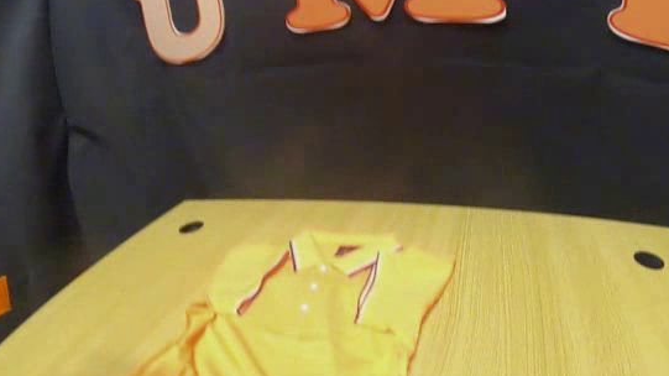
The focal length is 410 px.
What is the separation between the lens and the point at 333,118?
694 mm

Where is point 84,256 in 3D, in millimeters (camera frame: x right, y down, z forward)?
(-614, 145, 823)

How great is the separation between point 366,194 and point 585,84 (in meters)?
0.451

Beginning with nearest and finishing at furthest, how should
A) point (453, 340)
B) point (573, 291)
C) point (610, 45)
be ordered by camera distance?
point (453, 340) → point (573, 291) → point (610, 45)

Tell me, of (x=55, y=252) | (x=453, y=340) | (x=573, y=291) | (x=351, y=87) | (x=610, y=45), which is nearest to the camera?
(x=453, y=340)

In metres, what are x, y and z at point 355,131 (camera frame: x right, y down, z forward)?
(0.035, -0.114, 0.694)

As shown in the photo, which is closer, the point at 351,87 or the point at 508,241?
the point at 508,241

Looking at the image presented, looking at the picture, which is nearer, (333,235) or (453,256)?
(453,256)

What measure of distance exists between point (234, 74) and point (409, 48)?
32.2 cm

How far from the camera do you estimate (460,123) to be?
62.3 centimetres

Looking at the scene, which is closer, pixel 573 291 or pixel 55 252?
pixel 573 291

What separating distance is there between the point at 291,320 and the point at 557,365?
28.4 cm

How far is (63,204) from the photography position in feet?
2.555

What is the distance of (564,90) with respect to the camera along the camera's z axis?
533mm

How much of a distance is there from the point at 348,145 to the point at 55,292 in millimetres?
829

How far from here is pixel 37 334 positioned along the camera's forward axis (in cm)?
43.4

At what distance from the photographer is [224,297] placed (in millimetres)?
457

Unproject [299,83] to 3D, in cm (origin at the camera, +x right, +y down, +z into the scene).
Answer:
(-6.2, -21.3, 68.1)

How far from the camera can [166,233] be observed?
733 millimetres

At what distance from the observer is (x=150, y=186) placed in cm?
84.6

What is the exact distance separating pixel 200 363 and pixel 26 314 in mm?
843

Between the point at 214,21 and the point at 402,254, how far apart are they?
586 mm

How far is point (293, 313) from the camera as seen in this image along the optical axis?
16.56 inches
